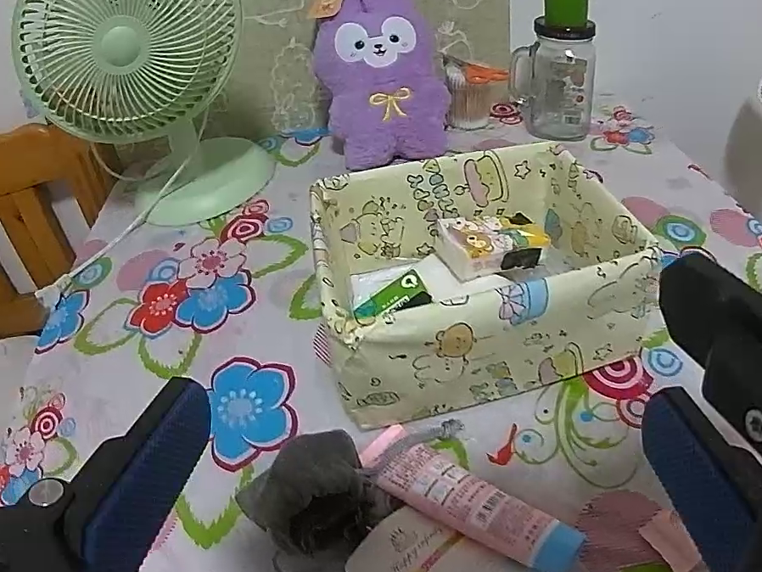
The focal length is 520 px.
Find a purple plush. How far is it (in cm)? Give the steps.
Pixel: (382, 74)
Edges: (323, 88), (436, 59)
Size in the image = sqrt((436 - 323)^2 + (88 - 59)^2) = 117 px
Real size: about 13.3 cm
Depth = focal length * real size / size in the image = 520 * 13.3 / 117 = 59.1 cm
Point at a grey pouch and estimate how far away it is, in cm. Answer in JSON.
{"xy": [310, 498], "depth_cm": 23.1}
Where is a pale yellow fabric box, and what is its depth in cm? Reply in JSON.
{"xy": [507, 333], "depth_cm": 27.4}
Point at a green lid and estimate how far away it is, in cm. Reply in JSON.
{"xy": [568, 4], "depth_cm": 52.4}
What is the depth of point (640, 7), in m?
0.670
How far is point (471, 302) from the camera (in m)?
0.261
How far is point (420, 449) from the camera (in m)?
0.288
